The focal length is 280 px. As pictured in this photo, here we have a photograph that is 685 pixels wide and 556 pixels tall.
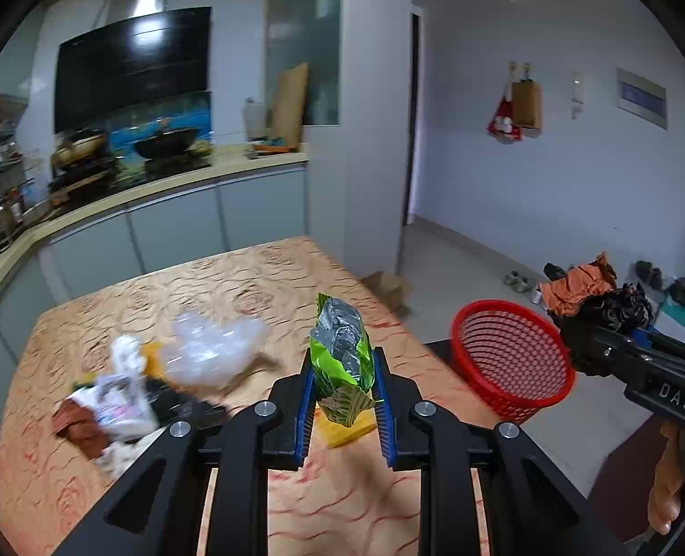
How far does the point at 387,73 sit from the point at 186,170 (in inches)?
32.61

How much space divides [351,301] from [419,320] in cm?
107.1

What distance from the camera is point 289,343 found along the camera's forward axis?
31.6 centimetres

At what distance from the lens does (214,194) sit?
0.928m

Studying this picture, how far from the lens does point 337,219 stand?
3.433 ft

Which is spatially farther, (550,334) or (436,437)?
(550,334)

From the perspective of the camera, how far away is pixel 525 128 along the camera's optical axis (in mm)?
1369

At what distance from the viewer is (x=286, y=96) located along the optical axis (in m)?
1.016

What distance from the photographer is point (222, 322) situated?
1.126ft

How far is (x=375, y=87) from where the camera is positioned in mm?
806

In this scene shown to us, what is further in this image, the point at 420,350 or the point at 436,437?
the point at 420,350

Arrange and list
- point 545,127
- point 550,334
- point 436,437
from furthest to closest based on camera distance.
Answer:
point 545,127 > point 550,334 > point 436,437

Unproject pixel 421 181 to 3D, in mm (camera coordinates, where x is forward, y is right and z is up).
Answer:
(2314, 702, 863)

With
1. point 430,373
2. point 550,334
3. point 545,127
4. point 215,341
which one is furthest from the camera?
point 545,127

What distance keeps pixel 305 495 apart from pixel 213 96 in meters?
1.637

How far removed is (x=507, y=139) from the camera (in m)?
1.515

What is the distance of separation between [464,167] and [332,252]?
147.1 cm

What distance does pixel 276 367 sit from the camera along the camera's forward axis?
0.284 metres

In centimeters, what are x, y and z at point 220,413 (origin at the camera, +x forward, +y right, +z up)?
(21.0, -10.9, -12.1)

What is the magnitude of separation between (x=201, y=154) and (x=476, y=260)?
196.7 cm

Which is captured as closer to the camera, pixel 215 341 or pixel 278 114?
pixel 215 341

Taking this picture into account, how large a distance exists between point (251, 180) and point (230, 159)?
0.632 feet

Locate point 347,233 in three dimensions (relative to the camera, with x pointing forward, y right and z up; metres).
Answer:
(1.046, 0.017, 0.170)
